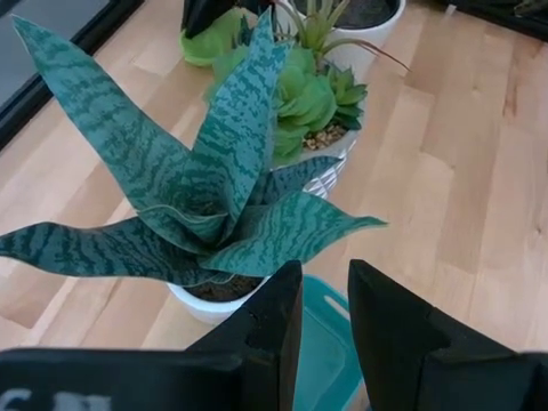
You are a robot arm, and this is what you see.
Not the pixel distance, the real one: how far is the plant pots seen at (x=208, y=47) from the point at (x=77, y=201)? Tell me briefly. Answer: Somewhere around 0.250 m.
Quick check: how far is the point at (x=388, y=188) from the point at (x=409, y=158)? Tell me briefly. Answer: approx 0.056 m
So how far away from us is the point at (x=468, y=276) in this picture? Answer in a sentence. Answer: I'd estimate 0.390 m.
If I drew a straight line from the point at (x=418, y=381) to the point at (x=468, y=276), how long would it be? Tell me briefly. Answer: Looks like 0.383 m.
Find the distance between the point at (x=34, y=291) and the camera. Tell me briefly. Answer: Depth: 0.346 m.
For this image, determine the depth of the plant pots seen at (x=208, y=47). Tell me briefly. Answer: 0.480 m from the camera.
